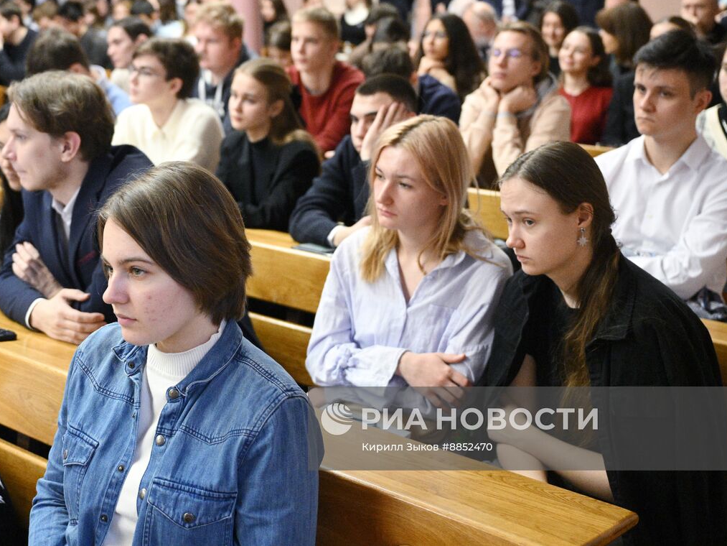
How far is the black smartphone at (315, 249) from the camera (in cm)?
313.7
